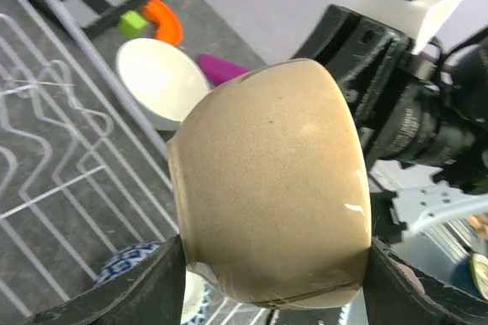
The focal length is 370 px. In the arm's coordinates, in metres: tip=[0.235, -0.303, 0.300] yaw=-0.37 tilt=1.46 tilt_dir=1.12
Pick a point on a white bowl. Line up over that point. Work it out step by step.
White bowl: at (163, 79)
Where the gripper would land: (275, 244)
Gap right in the picture ≈ -0.010 m
Gap up in the picture ≈ 0.304 m
Picture right, in the arm's axes = (cos(yaw), sin(yaw)) = (cos(-0.37), sin(-0.37)) = (0.932, -0.362)
Picture up, in the arm's axes = (-sin(yaw), cos(yaw)) = (0.362, 0.932)
Move = gap right * picture right + gap up * picture up = -0.010 * (0.932, -0.362) + 0.304 * (0.362, 0.932) = (0.101, 0.287) m
Target = tip + move = (0.235, -0.303) + (0.101, 0.287) = (0.336, -0.016) m
Length of the move = sqrt(0.101^2 + 0.287^2) = 0.304 m
Already lined up (within 0.02 m)? 0.304 >= 0.02, so no
